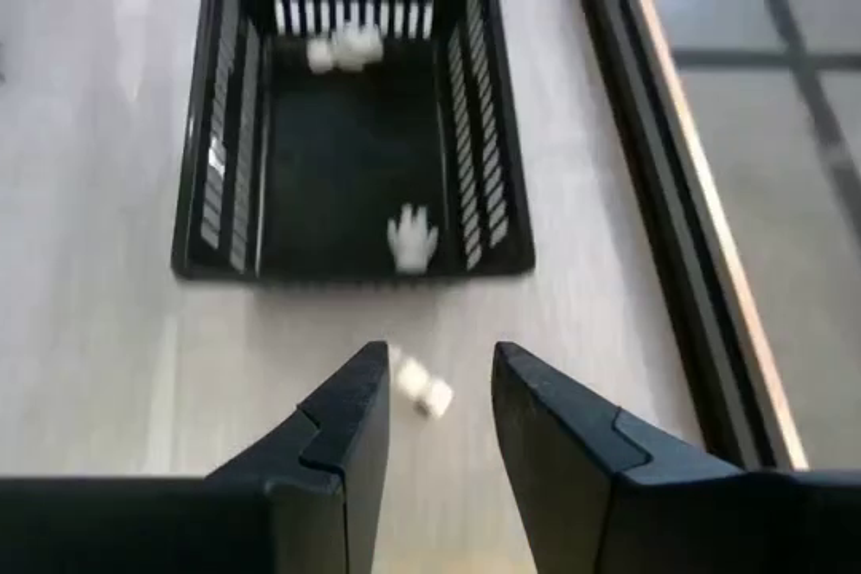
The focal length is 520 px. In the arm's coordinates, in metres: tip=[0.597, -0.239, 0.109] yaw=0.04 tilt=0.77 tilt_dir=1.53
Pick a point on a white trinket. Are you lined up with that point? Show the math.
White trinket: at (420, 388)
Spot straight below the gripper: (413, 433)
Gap right in the image ≈ 0.003 m
Gap up in the image ≈ 0.017 m
Image right, in the arm's axes = (cos(yaw), sin(yaw)) = (cos(0.04), sin(0.04)) = (0.999, 0.040)
Image up, in the arm's axes = (-sin(yaw), cos(yaw)) = (-0.040, 0.999)
Move = gap right * image right + gap up * image up = 0.003 * (0.999, 0.040) + 0.017 * (-0.040, 0.999) = (0.002, 0.017) m
Target = tip + move = (0.597, -0.239) + (0.002, 0.017) = (0.599, -0.222) m
Distance to move = sqrt(0.002^2 + 0.017^2) = 0.017 m
Lined up (within 0.02 m)? 0.017 < 0.02, so yes
